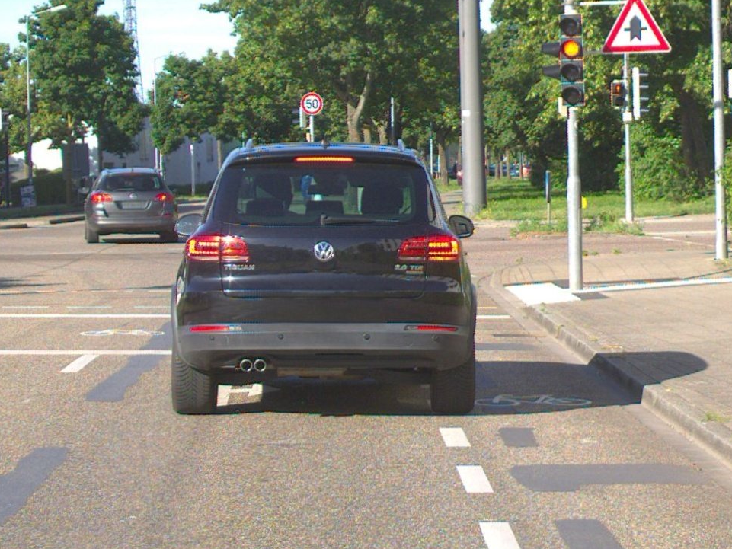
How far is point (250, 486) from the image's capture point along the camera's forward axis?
1237 centimetres

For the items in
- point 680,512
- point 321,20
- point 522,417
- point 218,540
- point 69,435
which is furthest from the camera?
point 321,20

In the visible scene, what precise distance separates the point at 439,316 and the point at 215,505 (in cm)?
371

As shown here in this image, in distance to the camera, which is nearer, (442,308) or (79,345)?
(442,308)

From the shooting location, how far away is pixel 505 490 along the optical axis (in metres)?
12.2

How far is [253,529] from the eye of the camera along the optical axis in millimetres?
10890

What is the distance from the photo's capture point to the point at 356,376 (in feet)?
50.7

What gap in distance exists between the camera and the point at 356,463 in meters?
13.5

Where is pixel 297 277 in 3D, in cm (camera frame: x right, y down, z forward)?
(-39, 2, 1508)

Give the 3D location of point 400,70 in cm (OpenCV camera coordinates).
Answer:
(104, -620, 7982)

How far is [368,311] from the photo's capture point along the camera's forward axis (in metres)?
15.2

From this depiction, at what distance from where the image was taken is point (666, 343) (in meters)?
20.8

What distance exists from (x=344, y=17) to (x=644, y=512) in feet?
225

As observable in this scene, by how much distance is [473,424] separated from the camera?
50.6ft

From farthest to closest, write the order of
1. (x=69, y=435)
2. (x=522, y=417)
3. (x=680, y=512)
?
(x=522, y=417)
(x=69, y=435)
(x=680, y=512)

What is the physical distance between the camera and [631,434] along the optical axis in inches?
582

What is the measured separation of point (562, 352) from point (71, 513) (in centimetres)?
1086

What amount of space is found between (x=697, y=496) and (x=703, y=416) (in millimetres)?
2765

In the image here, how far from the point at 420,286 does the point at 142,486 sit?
10.6 feet

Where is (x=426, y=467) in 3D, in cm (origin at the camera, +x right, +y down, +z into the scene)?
(31, 97, 1314)

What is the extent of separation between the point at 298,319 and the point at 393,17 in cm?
6317

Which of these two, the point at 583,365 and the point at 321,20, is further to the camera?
the point at 321,20

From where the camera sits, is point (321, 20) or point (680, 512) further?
point (321, 20)
